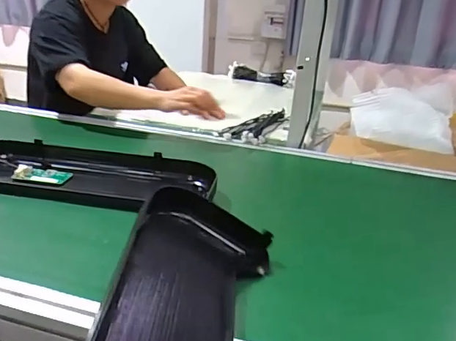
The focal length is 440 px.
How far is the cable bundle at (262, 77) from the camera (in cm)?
171.4
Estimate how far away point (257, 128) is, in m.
1.14
